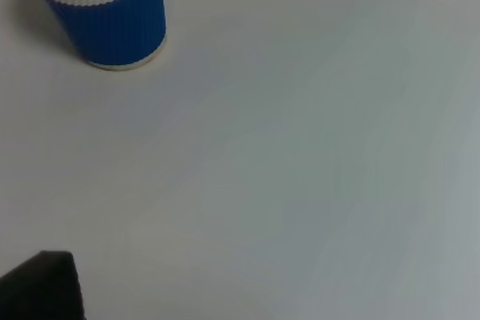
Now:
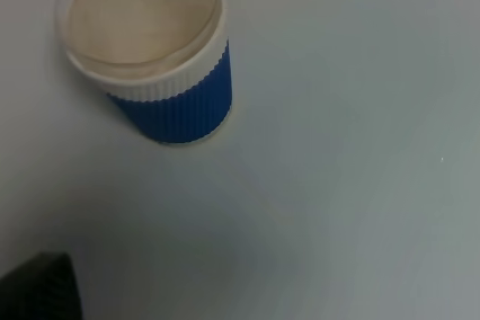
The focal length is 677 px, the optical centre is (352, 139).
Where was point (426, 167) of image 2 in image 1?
[340, 68]
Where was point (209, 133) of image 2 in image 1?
[147, 56]
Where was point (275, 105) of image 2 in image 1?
[205, 32]
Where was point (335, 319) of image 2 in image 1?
[272, 183]
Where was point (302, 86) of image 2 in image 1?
[228, 17]
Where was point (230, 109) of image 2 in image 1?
[164, 39]
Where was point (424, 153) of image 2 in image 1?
[338, 59]
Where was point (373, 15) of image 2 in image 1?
out of view
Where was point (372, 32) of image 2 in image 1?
out of view
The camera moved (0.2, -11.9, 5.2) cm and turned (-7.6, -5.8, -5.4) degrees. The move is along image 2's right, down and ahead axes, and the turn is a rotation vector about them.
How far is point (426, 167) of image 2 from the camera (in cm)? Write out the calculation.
Same point in image 1: (340, 68)
Lens distortion: small
Without the rotation = (340, 68) rotated by (7.6, 5.8, 5.4) degrees = (420, -23)
Disparity in y = -23 - 167 = -190 px
Pixels from centre = -23 - 139 = -162 px
Depth = (focal length * move down - pixels from centre * move ahead) / disparity = (677 * (-11.9) - (-162) * 5.2) / (-190) = (-8056.3 - (-842.4)) / (-190) = -7213.9 / (-190) = 38.0 cm
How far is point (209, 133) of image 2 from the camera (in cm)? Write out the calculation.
Same point in image 1: (147, 56)
Lens distortion: small
Without the rotation = (147, 56) rotated by (7.6, 5.8, 5.4) degrees = (228, -50)
Disparity in y = -50 - 133 = -183 px
Pixels from centre = -50 - 139 = -189 px
Depth = (focal length * move down - pixels from centre * move ahead) / disparity = (677 * (-11.9) - (-189) * 5.2) / (-183) = (-8056.3 - (-982.8)) / (-183) = -7073.5 / (-183) = 38.7 cm
